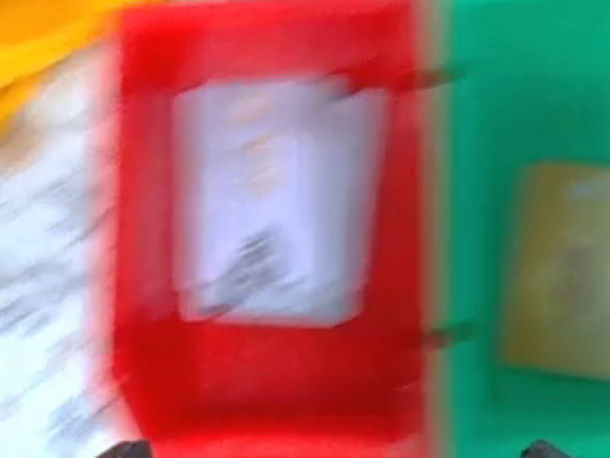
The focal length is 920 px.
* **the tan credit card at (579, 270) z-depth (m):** 0.371
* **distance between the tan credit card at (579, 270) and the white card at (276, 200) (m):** 0.129
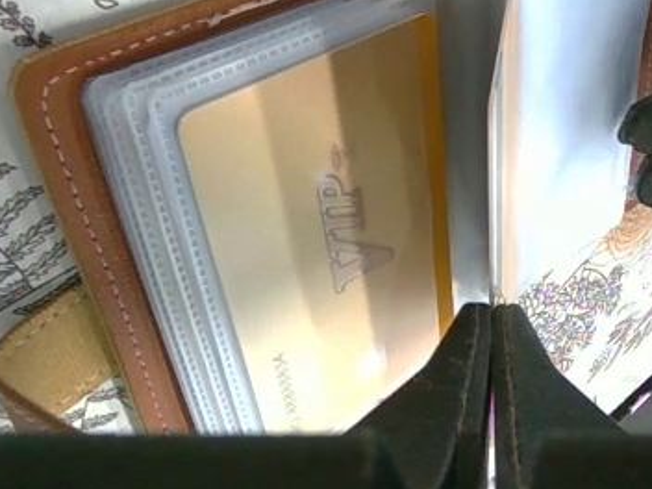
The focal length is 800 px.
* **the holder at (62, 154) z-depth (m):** 0.128
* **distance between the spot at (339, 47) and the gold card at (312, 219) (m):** 0.032
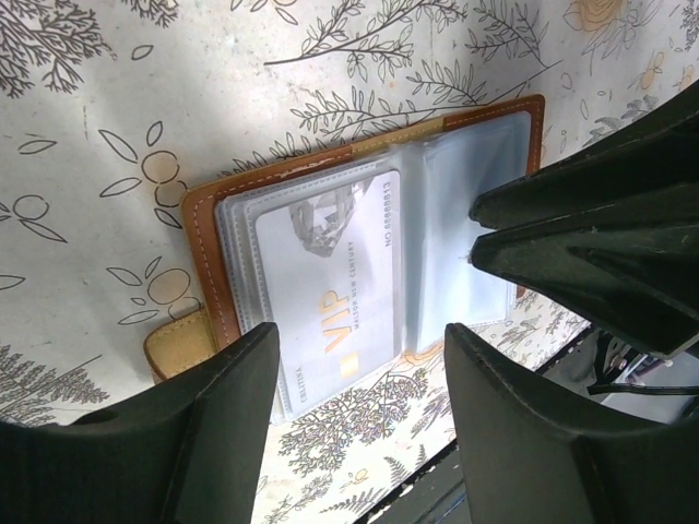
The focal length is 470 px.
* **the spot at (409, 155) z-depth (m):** 0.162
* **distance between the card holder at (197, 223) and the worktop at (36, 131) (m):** 0.042
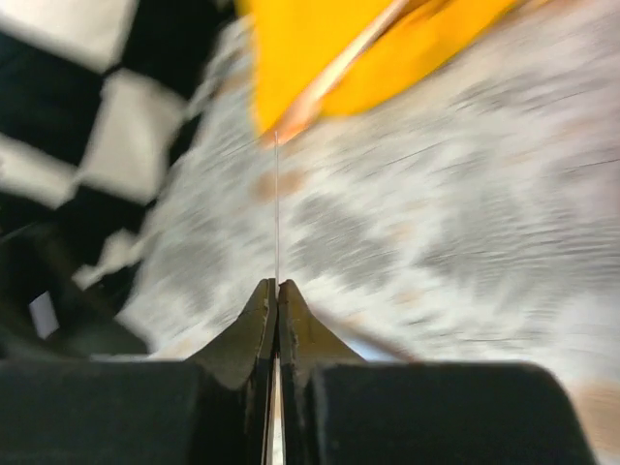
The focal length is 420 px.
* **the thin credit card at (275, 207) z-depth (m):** 0.467
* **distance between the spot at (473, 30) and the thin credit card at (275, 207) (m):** 0.248
